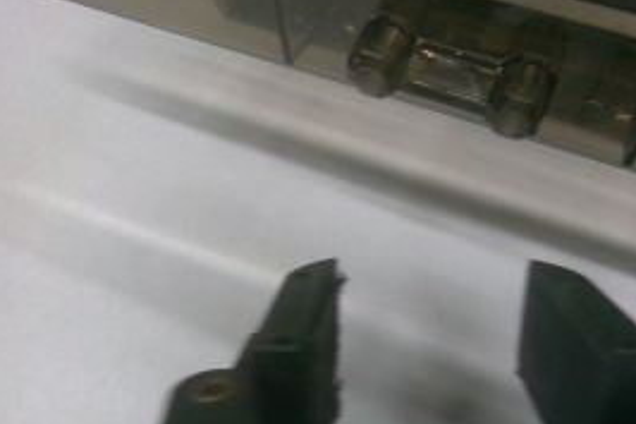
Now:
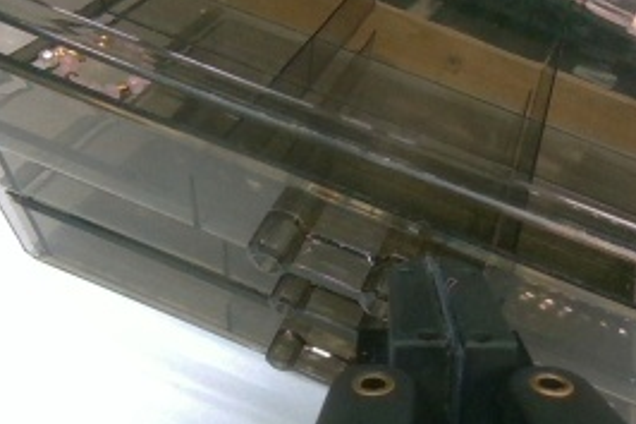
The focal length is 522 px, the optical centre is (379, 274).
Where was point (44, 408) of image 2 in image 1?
[255, 114]
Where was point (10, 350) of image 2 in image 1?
[221, 76]
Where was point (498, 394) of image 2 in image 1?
on the gripper
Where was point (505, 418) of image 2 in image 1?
on the gripper
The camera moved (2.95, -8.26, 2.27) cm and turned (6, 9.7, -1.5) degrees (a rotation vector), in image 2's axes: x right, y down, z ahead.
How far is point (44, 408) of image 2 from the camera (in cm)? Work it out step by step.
In image 1: (255, 114)
Lens distortion: small
Without the rotation = (255, 114) rotated by (-6, -9.7, 1.5) degrees = (165, 161)
Shift in y = 161 - 408 = -247 px
Pixels from centre = 161 - 274 = -113 px
Depth = (focal length * move down - pixels from centre * move ahead) / shift = (522 * (-8.26) - (-113) * 2.27) / (-247) = (-4311.72 - (-256.51)) / (-247) = -4055.21 / (-247) = 16.4 cm
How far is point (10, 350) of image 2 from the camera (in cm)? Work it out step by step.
In image 1: (221, 76)
Lens distortion: small
Without the rotation = (221, 76) rotated by (-6, -9.7, 1.5) degrees = (131, 120)
Shift in y = 120 - 350 = -230 px
Pixels from centre = 120 - 274 = -154 px
Depth = (focal length * move down - pixels from centre * move ahead) / shift = (522 * (-8.26) - (-154) * 2.27) / (-230) = (-4311.72 - (-349.58)) / (-230) = -3962.14 / (-230) = 17.2 cm
